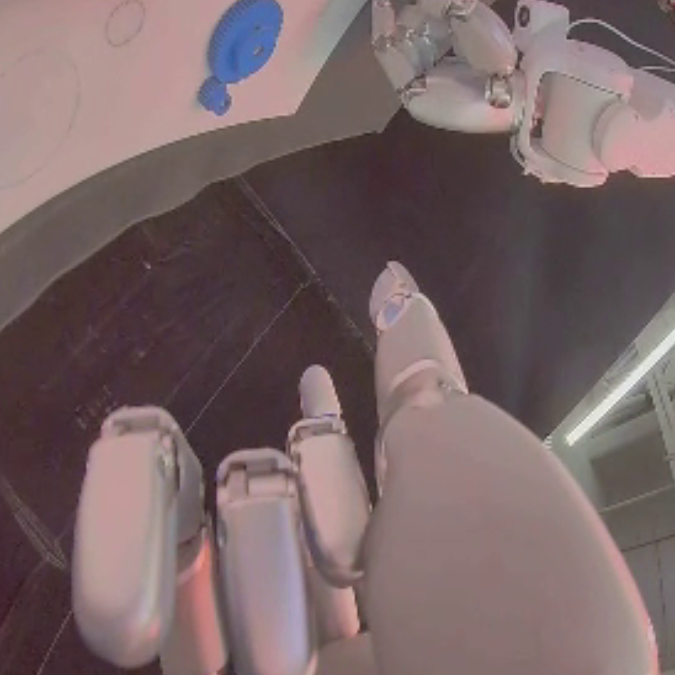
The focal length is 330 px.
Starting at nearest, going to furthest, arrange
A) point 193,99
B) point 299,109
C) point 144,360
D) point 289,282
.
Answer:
point 193,99, point 299,109, point 144,360, point 289,282

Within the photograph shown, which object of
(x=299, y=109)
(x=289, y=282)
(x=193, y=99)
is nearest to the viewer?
(x=193, y=99)

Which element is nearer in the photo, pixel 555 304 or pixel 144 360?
pixel 144 360

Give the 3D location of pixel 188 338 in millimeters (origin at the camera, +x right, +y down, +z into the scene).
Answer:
(-345, -9, 750)

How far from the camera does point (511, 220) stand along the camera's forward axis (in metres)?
0.989

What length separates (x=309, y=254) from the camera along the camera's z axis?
1.008 meters

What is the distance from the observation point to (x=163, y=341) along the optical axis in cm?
71.7

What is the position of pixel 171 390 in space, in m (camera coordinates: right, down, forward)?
(-0.371, 0.078, 0.703)

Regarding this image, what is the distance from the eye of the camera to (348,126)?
590 millimetres

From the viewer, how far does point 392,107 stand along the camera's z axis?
2.223ft

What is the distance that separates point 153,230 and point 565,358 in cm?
139.7

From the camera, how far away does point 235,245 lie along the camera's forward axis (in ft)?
2.847

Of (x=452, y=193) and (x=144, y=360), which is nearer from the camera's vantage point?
(x=144, y=360)

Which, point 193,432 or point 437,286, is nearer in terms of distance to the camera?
point 193,432

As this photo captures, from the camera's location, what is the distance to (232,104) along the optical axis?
28.8 cm

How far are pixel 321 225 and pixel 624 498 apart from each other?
2.826 m

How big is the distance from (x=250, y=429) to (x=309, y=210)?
0.531 meters

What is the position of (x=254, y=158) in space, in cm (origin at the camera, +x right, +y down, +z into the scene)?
(-10.8, -18.2, 41.0)

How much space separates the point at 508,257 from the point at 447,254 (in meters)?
0.217

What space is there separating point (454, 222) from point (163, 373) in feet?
2.906

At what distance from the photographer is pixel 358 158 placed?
96.9 centimetres

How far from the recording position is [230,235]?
86.5cm

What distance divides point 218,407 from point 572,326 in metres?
1.216
